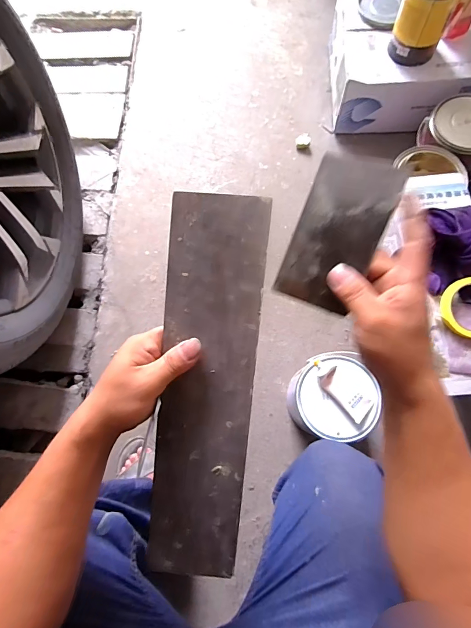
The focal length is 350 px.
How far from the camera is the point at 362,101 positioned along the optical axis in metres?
0.88

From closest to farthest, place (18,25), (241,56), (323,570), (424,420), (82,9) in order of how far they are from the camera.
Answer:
(424,420), (323,570), (18,25), (241,56), (82,9)

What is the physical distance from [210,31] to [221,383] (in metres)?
1.29

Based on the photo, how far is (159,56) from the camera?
44.26 inches

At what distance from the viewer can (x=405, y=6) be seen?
77.2 centimetres

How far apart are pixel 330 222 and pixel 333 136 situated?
2.733 ft

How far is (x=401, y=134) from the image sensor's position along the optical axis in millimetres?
980

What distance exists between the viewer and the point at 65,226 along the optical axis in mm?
879

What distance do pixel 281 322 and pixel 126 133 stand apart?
0.73 meters

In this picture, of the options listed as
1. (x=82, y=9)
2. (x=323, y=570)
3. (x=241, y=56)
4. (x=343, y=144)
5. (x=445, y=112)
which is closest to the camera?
(x=323, y=570)

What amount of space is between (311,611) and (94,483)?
30.7cm

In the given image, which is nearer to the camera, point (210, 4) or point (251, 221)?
point (251, 221)

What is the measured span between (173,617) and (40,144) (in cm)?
88.7

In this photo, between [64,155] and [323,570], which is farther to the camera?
[64,155]

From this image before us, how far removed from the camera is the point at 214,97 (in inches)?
41.82

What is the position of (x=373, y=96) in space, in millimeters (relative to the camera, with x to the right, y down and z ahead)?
(335, -529, 861)

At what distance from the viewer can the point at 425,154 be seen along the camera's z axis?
2.543ft

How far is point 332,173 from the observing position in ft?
0.99

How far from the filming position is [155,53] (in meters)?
1.13

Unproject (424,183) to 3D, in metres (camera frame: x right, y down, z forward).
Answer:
(0.348, -0.240, 0.649)

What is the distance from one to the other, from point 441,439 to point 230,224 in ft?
0.81

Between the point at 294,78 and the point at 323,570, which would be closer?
the point at 323,570

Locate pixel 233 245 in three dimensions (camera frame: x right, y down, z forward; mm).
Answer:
(-2, -61, 315)
